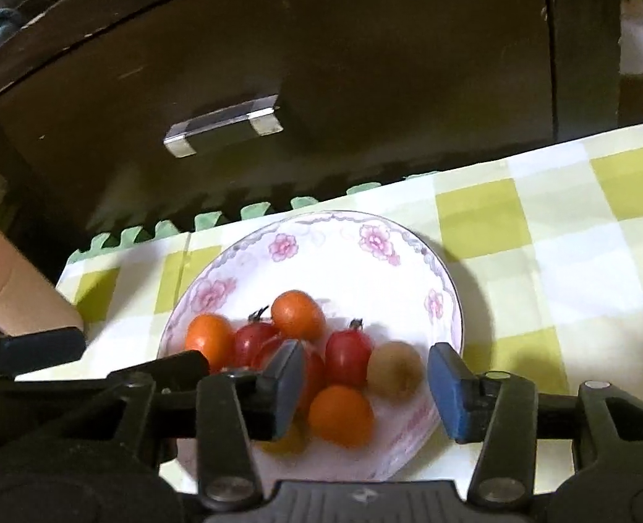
sensor-to-pixel (128, 436) distance (millimetres) ... 72
distance camera to pixel (294, 223) (millimetres) ... 296
pixel (469, 111) or pixel (342, 163) in front ... pixel (469, 111)
range to pixel (495, 247) (millimetres) ... 264
estimated 3D distance, pixel (342, 163) to pixel (495, 247) (millimetres) ... 127
3D distance between pixel (294, 223) and pixel (333, 137) (millimetres) ... 69
